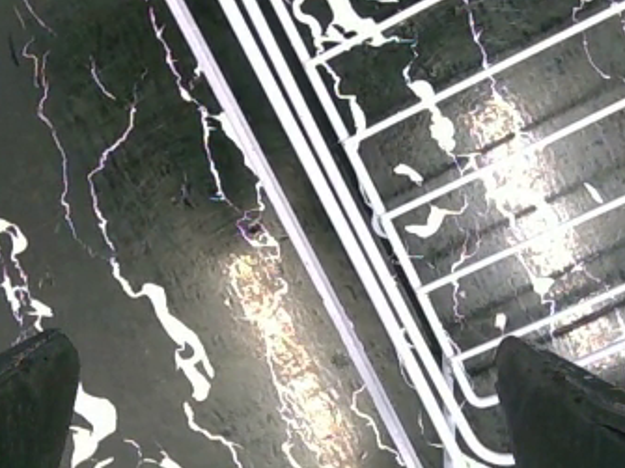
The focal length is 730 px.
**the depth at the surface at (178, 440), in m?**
0.298 m.

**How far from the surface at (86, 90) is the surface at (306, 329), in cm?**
12.4 cm.

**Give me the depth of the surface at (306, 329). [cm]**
28.7 cm.

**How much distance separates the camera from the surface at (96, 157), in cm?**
27.7 cm.

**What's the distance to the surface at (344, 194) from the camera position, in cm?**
27.7 cm.

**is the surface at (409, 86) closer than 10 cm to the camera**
No.

